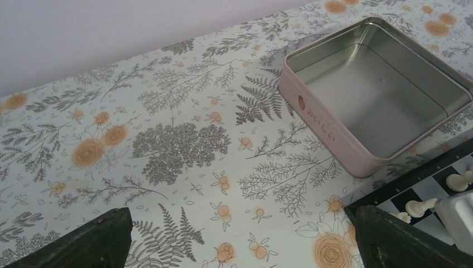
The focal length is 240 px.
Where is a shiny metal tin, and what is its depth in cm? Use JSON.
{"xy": [324, 134], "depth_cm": 31.1}
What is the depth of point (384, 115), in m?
0.34
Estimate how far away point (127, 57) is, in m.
0.42
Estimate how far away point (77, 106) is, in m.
0.36
